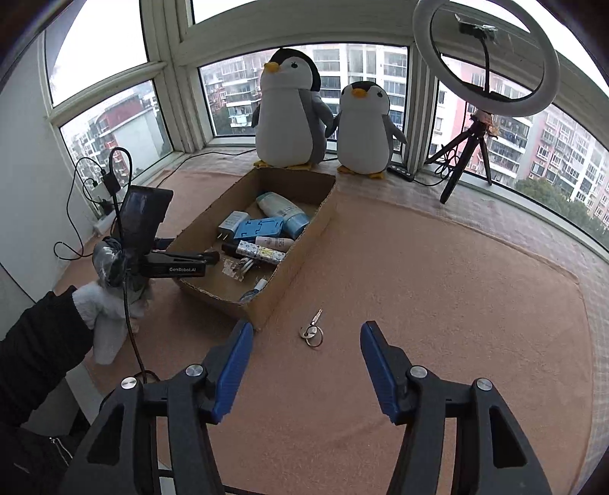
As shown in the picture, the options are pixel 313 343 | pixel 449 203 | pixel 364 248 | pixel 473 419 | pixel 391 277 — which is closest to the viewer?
pixel 473 419

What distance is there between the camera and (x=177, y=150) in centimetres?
69.0

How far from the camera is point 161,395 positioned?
0.206 feet

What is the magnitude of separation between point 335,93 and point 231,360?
0.61 meters

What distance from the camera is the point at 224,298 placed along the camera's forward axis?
11.71 inches

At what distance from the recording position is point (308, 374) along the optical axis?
9.12 inches

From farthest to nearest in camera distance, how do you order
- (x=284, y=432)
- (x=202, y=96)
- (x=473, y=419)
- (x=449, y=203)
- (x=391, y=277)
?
(x=202, y=96) → (x=449, y=203) → (x=391, y=277) → (x=284, y=432) → (x=473, y=419)

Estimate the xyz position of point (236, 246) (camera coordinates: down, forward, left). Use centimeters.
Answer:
(-2.7, 34.0, 10.3)

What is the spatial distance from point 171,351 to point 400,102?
654mm

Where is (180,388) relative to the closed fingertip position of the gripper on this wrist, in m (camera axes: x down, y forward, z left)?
(0.005, -0.067, 0.043)

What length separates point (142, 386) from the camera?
64mm

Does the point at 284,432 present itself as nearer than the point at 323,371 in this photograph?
Yes

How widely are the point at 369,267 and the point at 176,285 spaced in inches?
11.41

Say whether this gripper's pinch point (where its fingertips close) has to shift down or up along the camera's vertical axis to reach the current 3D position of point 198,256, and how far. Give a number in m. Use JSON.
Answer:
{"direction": "up", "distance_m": 0.046}

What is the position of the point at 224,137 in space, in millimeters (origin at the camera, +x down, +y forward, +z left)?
(-447, 703, 285)

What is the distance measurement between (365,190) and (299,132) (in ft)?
0.64

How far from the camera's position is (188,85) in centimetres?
52.4

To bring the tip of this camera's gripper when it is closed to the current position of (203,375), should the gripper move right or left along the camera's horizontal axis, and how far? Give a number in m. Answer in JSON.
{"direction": "left", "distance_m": 0.037}

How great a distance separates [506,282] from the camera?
272 millimetres

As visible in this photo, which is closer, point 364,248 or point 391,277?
point 391,277

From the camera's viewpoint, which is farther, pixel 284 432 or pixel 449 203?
pixel 449 203

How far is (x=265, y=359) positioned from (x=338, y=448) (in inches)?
5.04

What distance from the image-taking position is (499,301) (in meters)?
0.26

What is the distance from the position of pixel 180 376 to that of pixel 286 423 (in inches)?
7.05

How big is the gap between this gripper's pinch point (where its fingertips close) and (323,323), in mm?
146

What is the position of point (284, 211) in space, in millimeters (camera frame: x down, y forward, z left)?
(-82, 353, 32)

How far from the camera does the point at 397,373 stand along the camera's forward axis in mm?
73
